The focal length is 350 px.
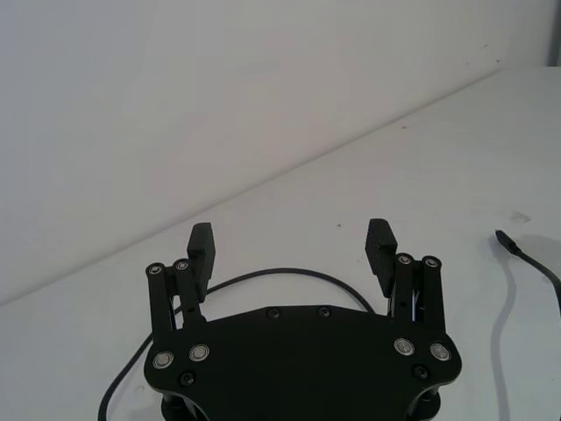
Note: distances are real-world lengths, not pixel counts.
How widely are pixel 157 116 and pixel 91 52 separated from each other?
0.088 meters

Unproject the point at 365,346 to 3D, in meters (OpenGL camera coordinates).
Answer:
(0.026, -0.040, -0.102)

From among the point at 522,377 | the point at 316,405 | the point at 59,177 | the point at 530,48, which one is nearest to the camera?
the point at 316,405

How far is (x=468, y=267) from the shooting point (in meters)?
0.328

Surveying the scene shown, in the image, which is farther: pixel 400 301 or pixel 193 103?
pixel 193 103

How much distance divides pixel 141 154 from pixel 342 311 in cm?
36.1

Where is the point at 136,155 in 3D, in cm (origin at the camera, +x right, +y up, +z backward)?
(-16.9, 6.6, -40.5)

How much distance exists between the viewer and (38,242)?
15.17 inches

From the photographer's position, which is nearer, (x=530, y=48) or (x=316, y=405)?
(x=316, y=405)

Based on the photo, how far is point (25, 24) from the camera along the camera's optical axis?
301 mm

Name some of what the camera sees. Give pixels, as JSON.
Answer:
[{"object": "cable", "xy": [282, 270]}]

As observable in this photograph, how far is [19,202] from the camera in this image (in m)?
0.359

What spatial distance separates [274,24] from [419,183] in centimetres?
27.9

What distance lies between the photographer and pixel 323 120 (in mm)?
538

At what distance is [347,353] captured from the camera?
101mm

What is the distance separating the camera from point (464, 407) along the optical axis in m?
0.221

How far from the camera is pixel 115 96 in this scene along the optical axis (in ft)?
1.195

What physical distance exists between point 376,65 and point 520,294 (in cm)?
39.6
